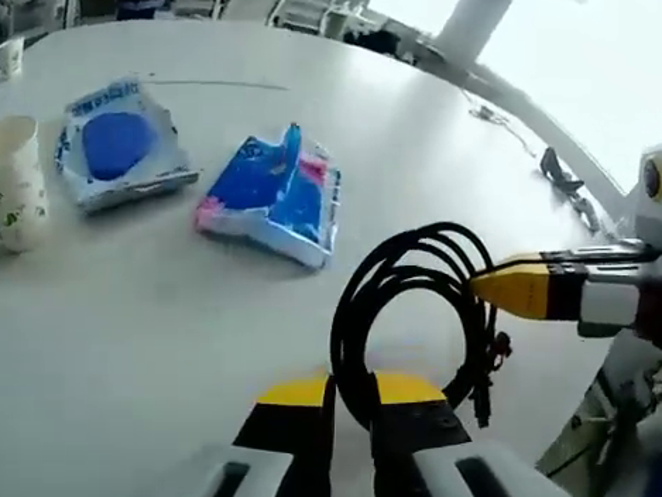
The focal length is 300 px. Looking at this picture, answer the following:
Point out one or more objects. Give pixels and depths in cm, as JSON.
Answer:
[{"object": "wide white table", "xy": [215, 309], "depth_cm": 17.6}]

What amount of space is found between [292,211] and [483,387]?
18.6 cm

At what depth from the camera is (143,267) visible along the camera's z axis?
0.570 feet

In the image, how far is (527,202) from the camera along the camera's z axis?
0.501 meters

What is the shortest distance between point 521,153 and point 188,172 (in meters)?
0.948

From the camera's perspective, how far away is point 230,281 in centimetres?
19.2

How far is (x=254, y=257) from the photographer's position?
211 mm

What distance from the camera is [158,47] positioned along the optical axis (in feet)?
1.400

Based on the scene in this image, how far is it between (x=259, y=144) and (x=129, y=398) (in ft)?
0.816

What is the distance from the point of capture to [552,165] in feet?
2.409

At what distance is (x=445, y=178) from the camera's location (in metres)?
0.407

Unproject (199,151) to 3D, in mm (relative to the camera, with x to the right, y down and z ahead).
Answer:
(-130, -95, 265)

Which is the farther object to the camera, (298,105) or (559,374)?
(298,105)

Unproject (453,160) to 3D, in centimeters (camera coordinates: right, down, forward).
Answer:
(21.2, -15.3, 47.2)

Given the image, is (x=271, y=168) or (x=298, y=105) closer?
(x=271, y=168)

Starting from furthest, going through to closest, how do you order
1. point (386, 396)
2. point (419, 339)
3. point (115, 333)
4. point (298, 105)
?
point (298, 105)
point (419, 339)
point (115, 333)
point (386, 396)

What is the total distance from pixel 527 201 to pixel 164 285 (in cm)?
61.6

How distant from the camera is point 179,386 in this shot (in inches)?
5.44
